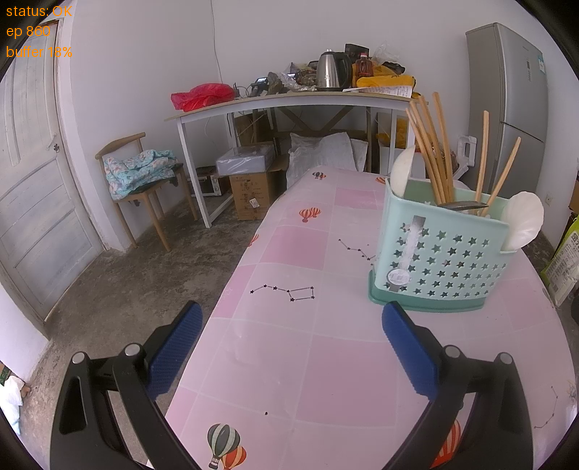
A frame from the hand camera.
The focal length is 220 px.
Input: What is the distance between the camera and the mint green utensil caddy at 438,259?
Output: 18.3 centimetres
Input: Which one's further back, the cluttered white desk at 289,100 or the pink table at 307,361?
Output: the cluttered white desk
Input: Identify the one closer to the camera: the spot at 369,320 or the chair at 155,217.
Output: the spot at 369,320
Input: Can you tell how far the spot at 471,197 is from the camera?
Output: 18.5 centimetres
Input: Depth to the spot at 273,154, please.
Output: 126.6 centimetres
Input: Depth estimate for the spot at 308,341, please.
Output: 21.6 centimetres
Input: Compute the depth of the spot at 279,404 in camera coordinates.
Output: 16.1 centimetres
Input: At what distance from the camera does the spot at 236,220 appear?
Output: 132.8 centimetres
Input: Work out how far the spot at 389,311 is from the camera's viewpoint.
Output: 9.3 centimetres
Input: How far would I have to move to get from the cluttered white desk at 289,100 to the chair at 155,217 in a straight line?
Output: 86.5 centimetres
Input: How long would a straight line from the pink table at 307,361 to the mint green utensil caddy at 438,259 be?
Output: 16.4 centimetres
